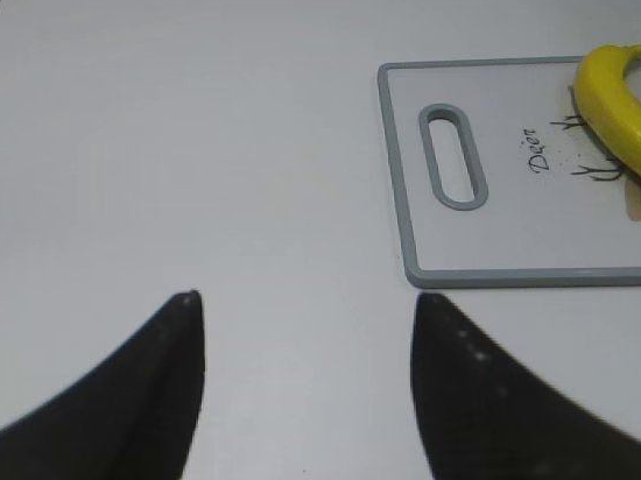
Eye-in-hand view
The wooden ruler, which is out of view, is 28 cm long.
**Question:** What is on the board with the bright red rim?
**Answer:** The board's rim is grey, not red, and a yellow curved object is on it.

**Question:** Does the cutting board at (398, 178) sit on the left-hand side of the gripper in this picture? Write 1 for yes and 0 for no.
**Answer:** 0

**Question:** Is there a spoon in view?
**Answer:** No, there is no spoon in view.

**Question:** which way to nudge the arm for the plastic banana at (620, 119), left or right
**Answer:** right

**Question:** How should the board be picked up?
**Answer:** Grip it by the slot handle.

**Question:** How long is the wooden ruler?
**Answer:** The wooden ruler is 28 cm long.

